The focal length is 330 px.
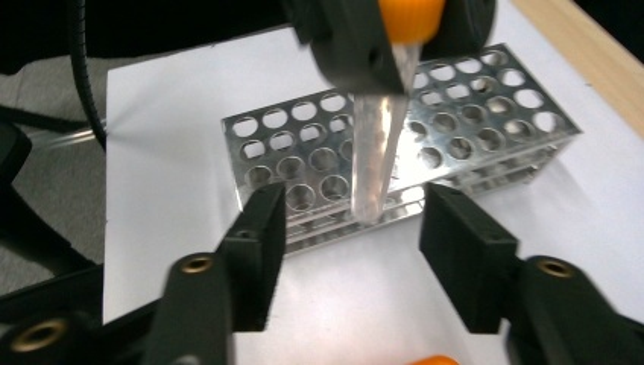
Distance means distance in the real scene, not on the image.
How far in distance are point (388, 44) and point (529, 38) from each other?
41.3cm

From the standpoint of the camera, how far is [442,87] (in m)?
0.257

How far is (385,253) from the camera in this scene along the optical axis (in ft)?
0.895

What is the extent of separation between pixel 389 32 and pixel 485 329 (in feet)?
0.224

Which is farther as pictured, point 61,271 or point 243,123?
point 61,271

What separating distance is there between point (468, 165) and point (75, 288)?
507mm

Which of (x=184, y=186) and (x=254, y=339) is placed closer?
(x=254, y=339)

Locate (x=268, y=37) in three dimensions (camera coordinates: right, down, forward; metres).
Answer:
(-0.066, -0.179, 0.408)

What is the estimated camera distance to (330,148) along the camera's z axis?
236mm

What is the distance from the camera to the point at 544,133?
0.232 meters

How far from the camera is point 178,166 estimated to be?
0.326m

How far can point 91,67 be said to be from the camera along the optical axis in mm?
1392

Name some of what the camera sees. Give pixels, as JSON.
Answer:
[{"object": "clear conical tube", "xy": [377, 152]}]

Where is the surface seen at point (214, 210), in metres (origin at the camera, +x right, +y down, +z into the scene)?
(-0.097, 0.026, 0.301)

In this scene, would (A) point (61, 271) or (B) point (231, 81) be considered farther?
(A) point (61, 271)

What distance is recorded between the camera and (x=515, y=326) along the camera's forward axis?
0.066 metres

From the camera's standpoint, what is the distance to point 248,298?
0.075 meters

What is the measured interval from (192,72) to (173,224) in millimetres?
190
